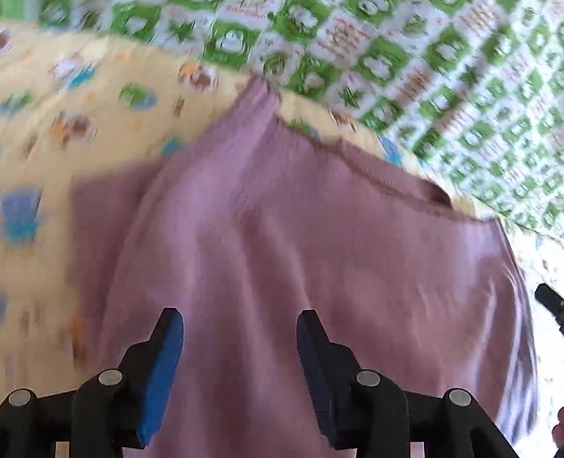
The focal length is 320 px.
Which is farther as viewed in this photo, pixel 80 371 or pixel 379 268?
pixel 379 268

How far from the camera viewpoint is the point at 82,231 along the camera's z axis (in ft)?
0.506

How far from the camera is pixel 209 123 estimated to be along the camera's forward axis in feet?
0.729

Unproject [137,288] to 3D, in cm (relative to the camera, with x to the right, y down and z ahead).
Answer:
(-6.9, 2.9, 14.0)

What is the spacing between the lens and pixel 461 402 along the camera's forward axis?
6.7cm

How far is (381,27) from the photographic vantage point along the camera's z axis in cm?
23.2

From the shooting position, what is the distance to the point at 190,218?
0.564 feet

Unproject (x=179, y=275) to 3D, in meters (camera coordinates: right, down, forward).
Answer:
(-0.051, 0.023, 0.152)

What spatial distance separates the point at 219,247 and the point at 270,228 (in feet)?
0.131

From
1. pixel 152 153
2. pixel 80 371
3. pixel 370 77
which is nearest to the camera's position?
pixel 80 371

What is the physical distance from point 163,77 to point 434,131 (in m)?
0.299

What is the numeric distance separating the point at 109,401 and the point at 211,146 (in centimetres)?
16.9

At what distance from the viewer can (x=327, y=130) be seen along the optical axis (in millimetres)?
290

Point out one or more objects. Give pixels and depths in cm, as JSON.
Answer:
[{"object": "small pink knit garment", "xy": [298, 260], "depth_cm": 20.2}]

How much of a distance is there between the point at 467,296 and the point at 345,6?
287 mm

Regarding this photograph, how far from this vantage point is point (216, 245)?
178 millimetres

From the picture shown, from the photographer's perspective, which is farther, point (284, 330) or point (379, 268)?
point (379, 268)

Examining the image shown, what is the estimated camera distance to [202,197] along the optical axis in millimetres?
183
